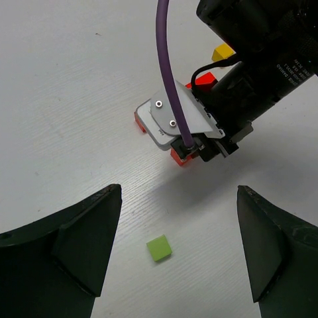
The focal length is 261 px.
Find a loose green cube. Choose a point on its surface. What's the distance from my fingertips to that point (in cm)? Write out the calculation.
Where the fingertips would meet: at (177, 190), depth ≈ 14.9 cm
Loose green cube: at (157, 249), depth ≈ 33.3 cm
Forward = object depth - fingertip depth = 33.3 - 14.9 = 18.4 cm
Right of the fingertips ≈ -3.2 cm
Down from the fingertips ≈ 9.6 cm
Distance = √(forward² + right² + down²) = √(18.4² + (-3.2)² + 9.6²) = 21.0 cm
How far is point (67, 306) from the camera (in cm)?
8.7
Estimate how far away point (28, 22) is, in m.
0.439
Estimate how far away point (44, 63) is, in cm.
41.7
